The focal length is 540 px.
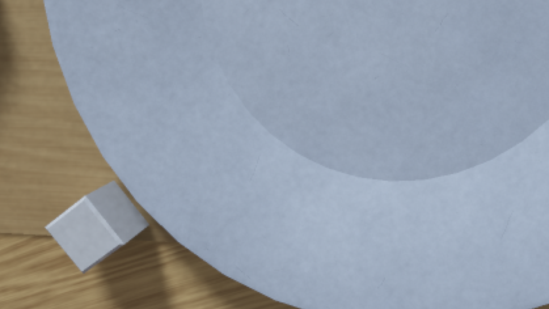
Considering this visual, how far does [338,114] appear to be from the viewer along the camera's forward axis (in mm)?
216

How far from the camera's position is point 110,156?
0.225 m

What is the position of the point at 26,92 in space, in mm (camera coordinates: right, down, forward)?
(-109, -27, 251)

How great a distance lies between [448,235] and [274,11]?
11.1cm

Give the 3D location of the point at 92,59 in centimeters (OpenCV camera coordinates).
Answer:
(-7.1, -3.7, 22.0)

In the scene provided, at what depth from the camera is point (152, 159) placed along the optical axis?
0.738ft

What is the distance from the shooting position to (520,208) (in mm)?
201

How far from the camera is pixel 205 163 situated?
22.5 cm

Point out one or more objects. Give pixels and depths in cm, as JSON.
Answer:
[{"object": "block", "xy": [97, 225], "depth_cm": 22.9}, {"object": "plate", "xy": [405, 108], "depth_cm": 20.9}]

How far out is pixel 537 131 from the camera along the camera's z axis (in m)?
0.199

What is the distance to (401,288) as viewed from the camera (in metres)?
0.213

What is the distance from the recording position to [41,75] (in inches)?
9.73
